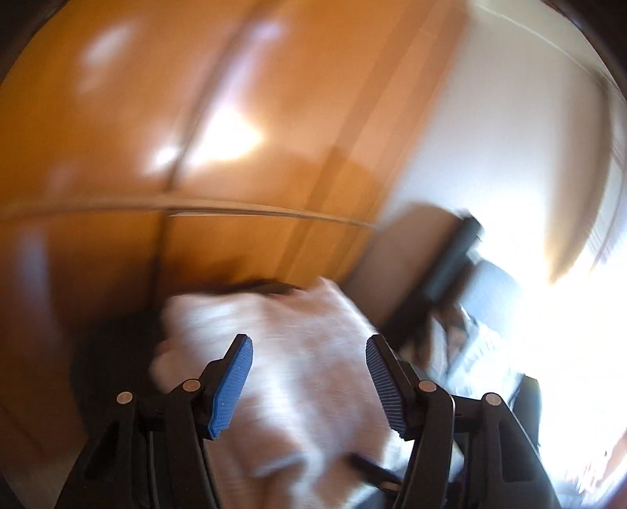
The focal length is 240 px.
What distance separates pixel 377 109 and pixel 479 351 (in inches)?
30.95

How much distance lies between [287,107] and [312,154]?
0.121 m

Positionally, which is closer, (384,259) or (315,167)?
(315,167)

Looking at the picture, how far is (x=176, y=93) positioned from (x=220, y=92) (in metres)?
0.059

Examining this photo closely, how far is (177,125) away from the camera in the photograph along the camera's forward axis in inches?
8.47

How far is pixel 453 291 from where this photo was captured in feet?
2.561

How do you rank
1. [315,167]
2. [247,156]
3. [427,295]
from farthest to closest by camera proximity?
[427,295] → [315,167] → [247,156]

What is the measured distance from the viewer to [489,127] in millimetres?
605

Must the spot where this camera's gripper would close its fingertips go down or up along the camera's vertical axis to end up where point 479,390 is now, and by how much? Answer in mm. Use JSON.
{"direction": "down", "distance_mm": 357}

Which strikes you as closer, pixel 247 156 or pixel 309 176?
pixel 247 156

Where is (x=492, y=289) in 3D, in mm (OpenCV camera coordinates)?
(700, 60, 717)

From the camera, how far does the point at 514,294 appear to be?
676mm

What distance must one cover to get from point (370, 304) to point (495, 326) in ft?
1.739

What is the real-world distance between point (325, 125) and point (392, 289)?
2.274 ft

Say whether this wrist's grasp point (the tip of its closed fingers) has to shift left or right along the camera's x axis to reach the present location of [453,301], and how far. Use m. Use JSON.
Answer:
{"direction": "right", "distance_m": 0.534}

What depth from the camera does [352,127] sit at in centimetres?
44.2

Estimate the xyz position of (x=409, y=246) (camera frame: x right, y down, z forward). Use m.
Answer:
(0.391, -0.105, 0.869)

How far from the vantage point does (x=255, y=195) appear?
382 millimetres

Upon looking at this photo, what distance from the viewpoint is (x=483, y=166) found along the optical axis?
0.674 metres

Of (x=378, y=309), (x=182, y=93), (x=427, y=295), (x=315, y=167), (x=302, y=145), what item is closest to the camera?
(x=182, y=93)

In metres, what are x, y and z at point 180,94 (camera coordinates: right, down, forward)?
(-0.147, -0.208, 0.191)

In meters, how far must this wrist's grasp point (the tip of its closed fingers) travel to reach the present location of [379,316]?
0.867

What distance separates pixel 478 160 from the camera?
67.4 cm

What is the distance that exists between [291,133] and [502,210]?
86.3cm

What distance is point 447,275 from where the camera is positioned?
0.796m

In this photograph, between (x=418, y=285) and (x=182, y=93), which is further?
(x=418, y=285)

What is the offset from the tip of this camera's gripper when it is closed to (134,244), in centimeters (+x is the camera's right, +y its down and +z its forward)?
(-23.6, -7.4, 13.4)
